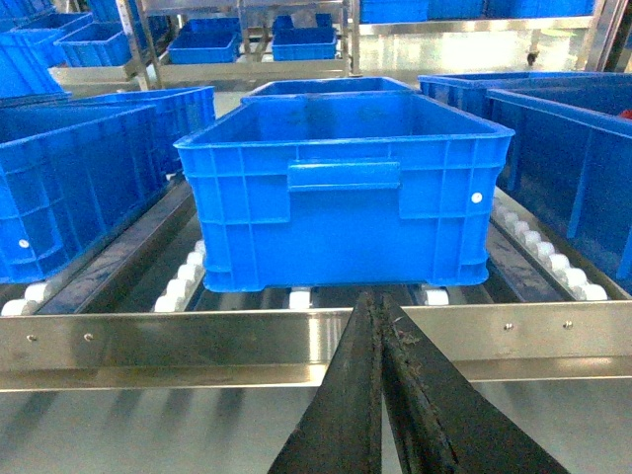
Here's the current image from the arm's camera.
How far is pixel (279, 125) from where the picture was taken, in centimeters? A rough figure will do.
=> 75 cm
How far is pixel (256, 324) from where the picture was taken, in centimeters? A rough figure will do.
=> 37 cm
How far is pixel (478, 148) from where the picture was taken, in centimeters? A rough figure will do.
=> 35 cm
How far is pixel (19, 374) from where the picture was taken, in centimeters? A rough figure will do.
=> 41 cm
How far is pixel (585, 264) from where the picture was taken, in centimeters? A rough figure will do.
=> 49 cm
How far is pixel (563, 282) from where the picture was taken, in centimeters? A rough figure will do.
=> 45 cm
